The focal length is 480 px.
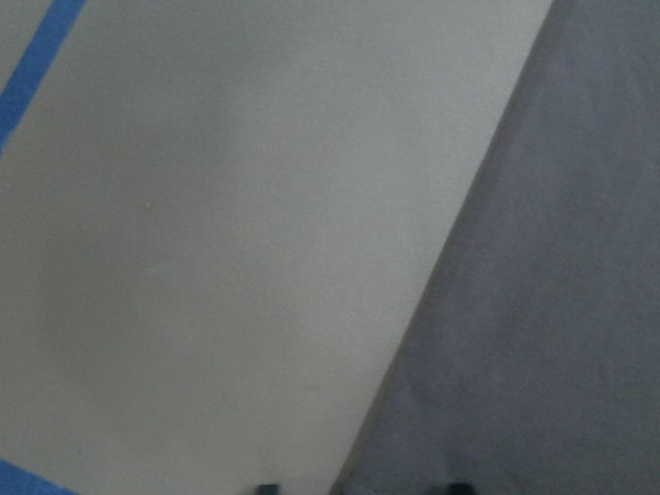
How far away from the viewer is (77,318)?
0.507 feet

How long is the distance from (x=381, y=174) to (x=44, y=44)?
4.83 inches

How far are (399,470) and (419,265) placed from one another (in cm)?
6.7

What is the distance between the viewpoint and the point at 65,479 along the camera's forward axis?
149 millimetres

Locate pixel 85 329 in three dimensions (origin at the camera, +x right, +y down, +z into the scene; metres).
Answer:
(-0.079, 0.025, 0.154)

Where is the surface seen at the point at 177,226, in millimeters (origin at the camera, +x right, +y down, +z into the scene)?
(-50, -8, 159)

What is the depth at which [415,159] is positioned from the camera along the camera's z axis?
0.165m

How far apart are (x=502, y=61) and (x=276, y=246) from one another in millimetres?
103

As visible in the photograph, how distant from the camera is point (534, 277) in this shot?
6.40 inches

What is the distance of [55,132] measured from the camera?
16.0 cm

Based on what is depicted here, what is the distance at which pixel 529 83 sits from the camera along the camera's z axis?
169 millimetres

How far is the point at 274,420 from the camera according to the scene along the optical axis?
0.154 metres

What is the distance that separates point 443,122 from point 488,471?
0.117 meters

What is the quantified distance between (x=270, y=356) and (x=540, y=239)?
99 mm

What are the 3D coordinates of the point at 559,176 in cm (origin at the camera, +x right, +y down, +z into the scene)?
(7.9, -2.6, 16.6)

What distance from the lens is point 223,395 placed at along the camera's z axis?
0.154m

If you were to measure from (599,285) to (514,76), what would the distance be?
78 millimetres

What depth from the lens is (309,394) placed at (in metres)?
0.155
